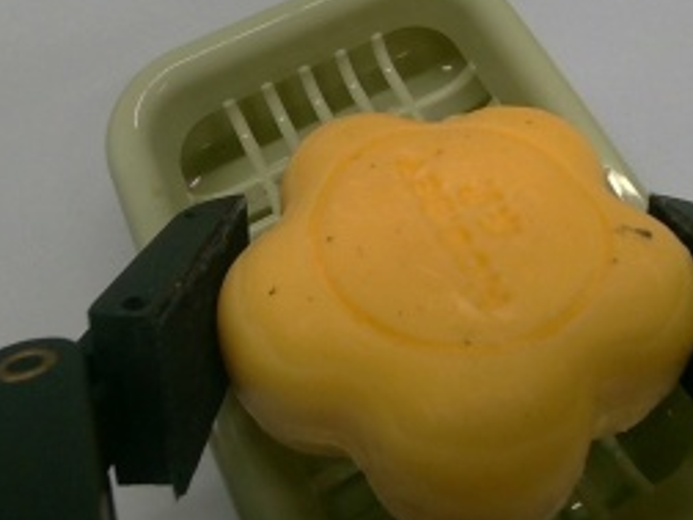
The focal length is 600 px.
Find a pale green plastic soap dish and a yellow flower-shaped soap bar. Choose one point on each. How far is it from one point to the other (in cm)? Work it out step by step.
Pale green plastic soap dish: pixel (405, 42), depth: about 13.4 cm
Yellow flower-shaped soap bar: pixel (466, 304), depth: about 6.5 cm
Gap in the image plane: about 4.7 cm
Depth gap = 13.4 - 6.5 = 6.9 cm
Straight-line distance = sqrt(gap in the image plane^2 + depth gap^2) = sqrt(4.7^2 + 6.9^2) = 8.3 cm
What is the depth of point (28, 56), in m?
0.157
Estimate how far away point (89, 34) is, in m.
0.159
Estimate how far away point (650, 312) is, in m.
0.067
